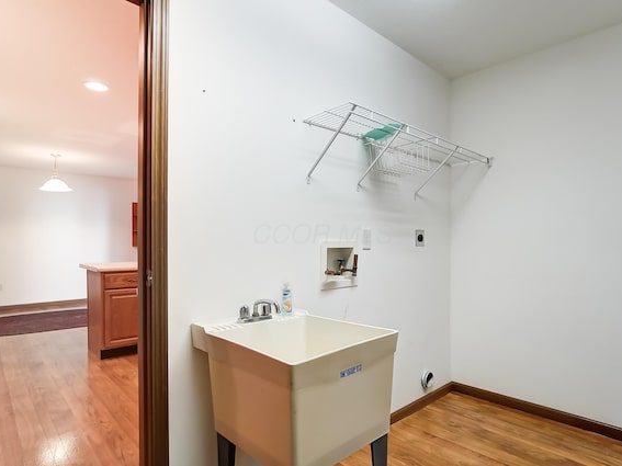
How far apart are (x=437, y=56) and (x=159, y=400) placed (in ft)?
8.36

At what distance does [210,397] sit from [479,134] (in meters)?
2.45

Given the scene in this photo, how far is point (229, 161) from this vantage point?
148 cm

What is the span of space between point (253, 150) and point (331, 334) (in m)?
0.85

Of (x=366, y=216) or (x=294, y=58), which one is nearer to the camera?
(x=294, y=58)

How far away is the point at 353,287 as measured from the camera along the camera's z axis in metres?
2.01

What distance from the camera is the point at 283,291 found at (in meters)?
1.66

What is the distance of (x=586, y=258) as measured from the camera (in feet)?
7.04

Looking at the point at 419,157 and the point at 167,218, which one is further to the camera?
the point at 419,157

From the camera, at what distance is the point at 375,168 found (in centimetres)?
213

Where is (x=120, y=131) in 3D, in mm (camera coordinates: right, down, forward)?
(-2125, -1139, 4105)

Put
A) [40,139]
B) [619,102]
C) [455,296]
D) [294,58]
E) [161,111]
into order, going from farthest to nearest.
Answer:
[40,139], [455,296], [619,102], [294,58], [161,111]

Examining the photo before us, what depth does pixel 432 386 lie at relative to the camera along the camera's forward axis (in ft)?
8.30

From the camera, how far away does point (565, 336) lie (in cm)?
222

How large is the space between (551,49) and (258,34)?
1.95 m

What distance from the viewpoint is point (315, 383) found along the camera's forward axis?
1021mm

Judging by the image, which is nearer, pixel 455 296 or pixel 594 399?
pixel 594 399

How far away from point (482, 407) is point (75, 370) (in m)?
3.37

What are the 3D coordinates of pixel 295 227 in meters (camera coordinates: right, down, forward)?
(-0.07, -0.03, 1.73)

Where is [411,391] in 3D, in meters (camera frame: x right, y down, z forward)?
(0.67, 1.04, 2.35)

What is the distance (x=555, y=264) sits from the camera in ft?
7.43

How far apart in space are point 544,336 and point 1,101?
15.4 feet

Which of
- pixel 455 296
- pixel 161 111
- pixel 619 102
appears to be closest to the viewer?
pixel 161 111
